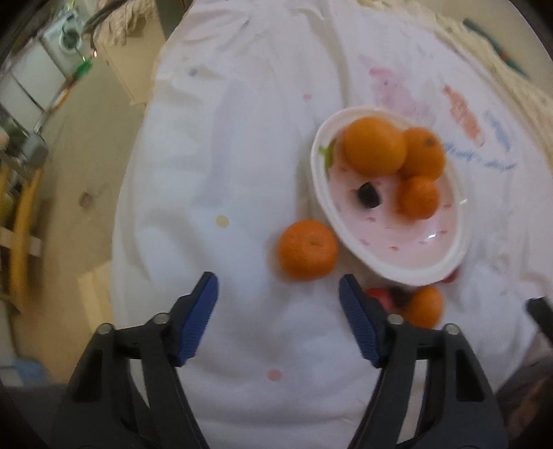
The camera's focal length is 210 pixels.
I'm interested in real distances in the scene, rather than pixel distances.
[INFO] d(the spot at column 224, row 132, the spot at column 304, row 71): 0.148 meters
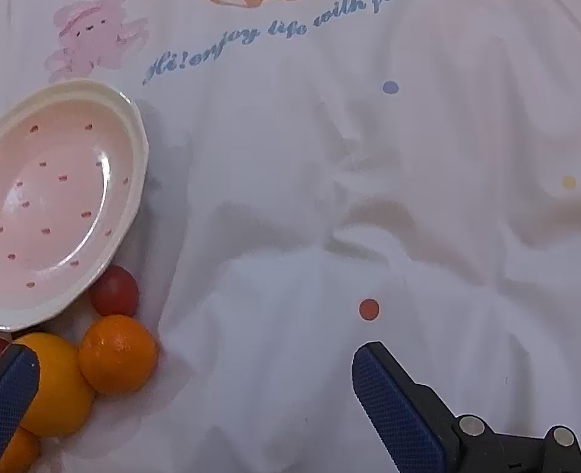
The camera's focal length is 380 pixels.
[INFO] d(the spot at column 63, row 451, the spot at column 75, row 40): 0.356 meters
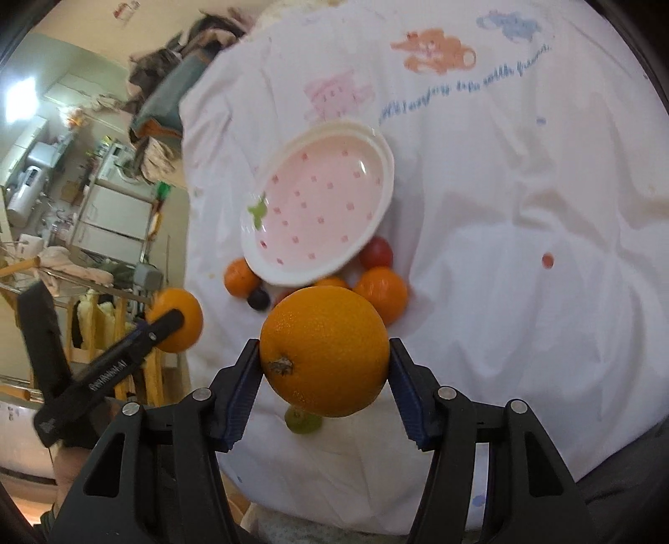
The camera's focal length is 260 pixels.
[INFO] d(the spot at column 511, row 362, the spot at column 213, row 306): 0.324 meters
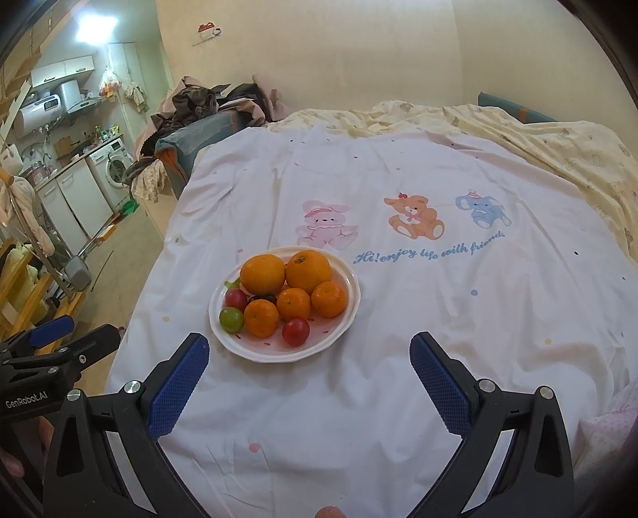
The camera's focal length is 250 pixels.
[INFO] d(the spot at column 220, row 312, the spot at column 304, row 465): 0.204 meters
